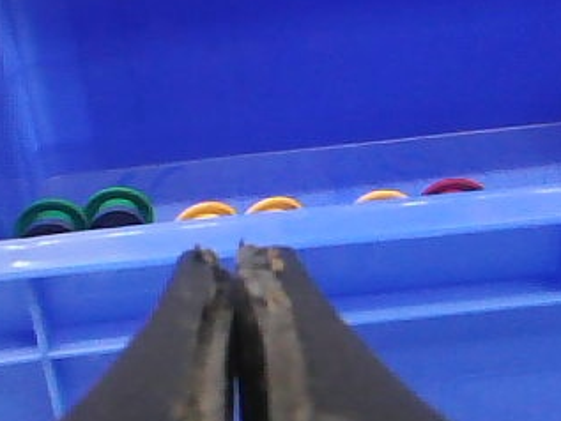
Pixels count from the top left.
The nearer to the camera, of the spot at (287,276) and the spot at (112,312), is the spot at (287,276).
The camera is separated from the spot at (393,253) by 21.4 centimetres.
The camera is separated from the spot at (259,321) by 9.7 centimetres.
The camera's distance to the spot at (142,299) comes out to 21.4 centimetres.
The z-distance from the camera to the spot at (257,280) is 10.3 centimetres.
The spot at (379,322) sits 22.7 centimetres from the camera.
